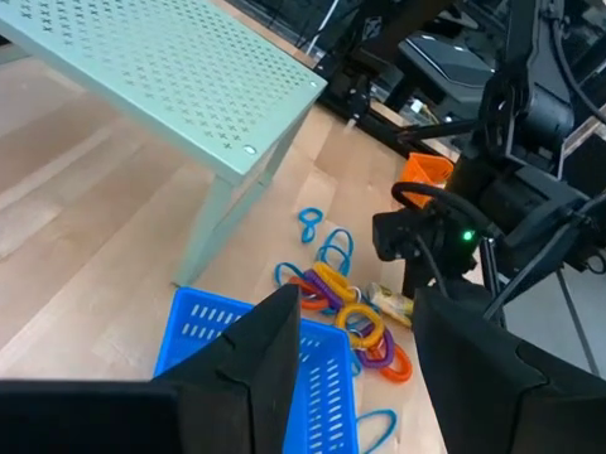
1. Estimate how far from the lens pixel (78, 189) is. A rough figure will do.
0.40 meters
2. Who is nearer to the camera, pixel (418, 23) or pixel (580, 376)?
pixel (580, 376)
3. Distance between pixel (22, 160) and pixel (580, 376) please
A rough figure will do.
0.45 meters
